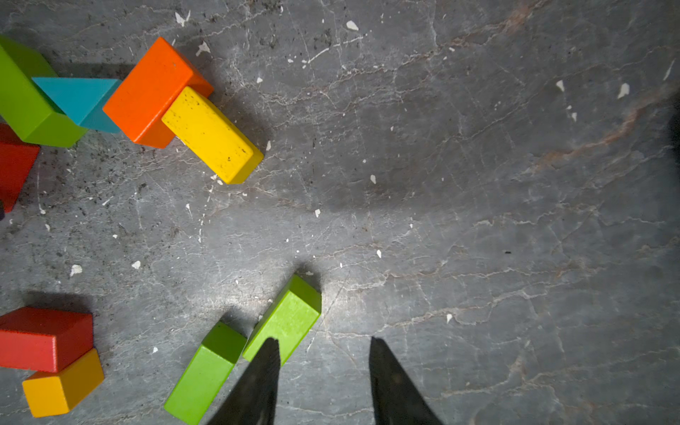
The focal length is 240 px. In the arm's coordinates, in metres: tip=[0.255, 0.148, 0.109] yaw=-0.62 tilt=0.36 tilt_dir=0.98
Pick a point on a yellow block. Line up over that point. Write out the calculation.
Yellow block: at (194, 120)
Where the gripper would land: (332, 265)
Error right in the image ≈ -0.091 m
Error up in the image ≈ 0.100 m
Image right, in the arm's axes = (cos(yaw), sin(yaw)) = (cos(-0.62), sin(-0.62)) = (0.814, -0.581)
Image up, in the arm's axes = (-sin(yaw), cos(yaw)) = (0.581, 0.814)
Move = error right × image right + error up × image up = -0.091 × (0.814, -0.581) + 0.100 × (0.581, 0.814) = (-0.016, 0.134) m
Goal = tip + move = (0.255, 0.148) + (-0.016, 0.134) = (0.239, 0.282) m
Length of the move = √((-0.016)² + 0.134²) = 0.135 m
Already lined up (within 0.02 m)? 0.135 ≥ 0.02, so no
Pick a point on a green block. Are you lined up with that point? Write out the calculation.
Green block: at (209, 369)
Where the gripper would land: (332, 265)
Error right in the image ≈ -0.091 m
Error up in the image ≈ -0.066 m
Image right, in the arm's axes = (cos(yaw), sin(yaw)) = (cos(-0.62), sin(-0.62)) = (0.814, -0.581)
Image up, in the arm's axes = (-sin(yaw), cos(yaw)) = (0.581, 0.814)
Move = error right × image right + error up × image up = -0.091 × (0.814, -0.581) + (-0.066) × (0.581, 0.814) = (-0.112, -0.001) m
Goal = tip + move = (0.255, 0.148) + (-0.112, -0.001) = (0.143, 0.147) m
Length of the move = √((-0.112)² + (-0.001)²) = 0.112 m
Lined up (within 0.02 m)? 0.112 ≥ 0.02, so no
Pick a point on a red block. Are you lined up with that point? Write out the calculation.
Red block: at (46, 338)
Where the gripper would land: (332, 265)
Error right in the image ≈ -0.212 m
Error up in the image ≈ -0.046 m
Image right, in the arm's axes = (cos(yaw), sin(yaw)) = (cos(-0.62), sin(-0.62)) = (0.814, -0.581)
Image up, in the arm's axes = (-sin(yaw), cos(yaw)) = (0.581, 0.814)
Move = error right × image right + error up × image up = -0.212 × (0.814, -0.581) + (-0.046) × (0.581, 0.814) = (-0.199, 0.086) m
Goal = tip + move = (0.255, 0.148) + (-0.199, 0.086) = (0.056, 0.234) m
Length of the move = √((-0.199)² + 0.086²) = 0.217 m
Lined up (within 0.02 m)? 0.217 ≥ 0.02, so no
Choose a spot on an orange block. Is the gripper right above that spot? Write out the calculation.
Orange block: at (164, 73)
Where the gripper would land: (332, 265)
Error right in the image ≈ -0.108 m
Error up in the image ≈ 0.127 m
Image right, in the arm's axes = (cos(yaw), sin(yaw)) = (cos(-0.62), sin(-0.62)) = (0.814, -0.581)
Image up, in the arm's axes = (-sin(yaw), cos(yaw)) = (0.581, 0.814)
Move = error right × image right + error up × image up = -0.108 × (0.814, -0.581) + 0.127 × (0.581, 0.814) = (-0.014, 0.166) m
Goal = tip + move = (0.255, 0.148) + (-0.014, 0.166) = (0.241, 0.314) m
Length of the move = √((-0.014)² + 0.166²) = 0.167 m
Lined up (within 0.02 m)? 0.167 ≥ 0.02, so no
